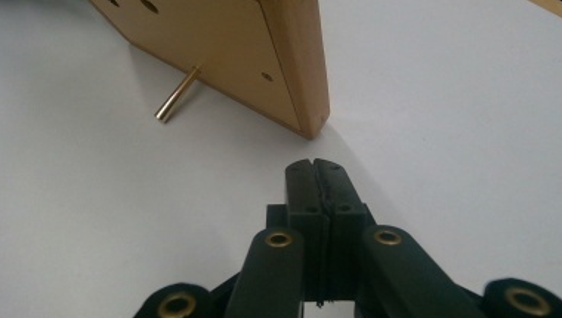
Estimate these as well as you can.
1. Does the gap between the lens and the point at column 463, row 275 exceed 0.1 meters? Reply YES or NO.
YES
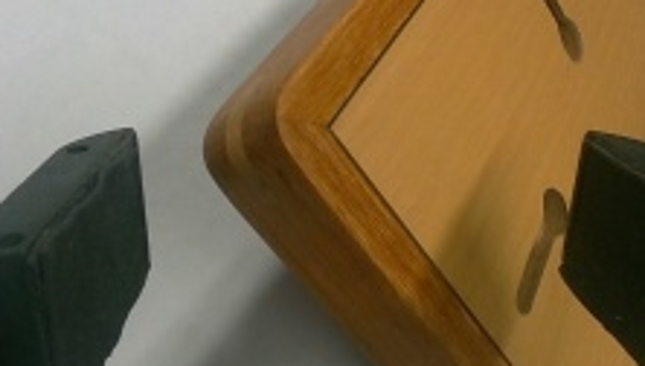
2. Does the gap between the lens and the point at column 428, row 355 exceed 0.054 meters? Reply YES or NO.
YES
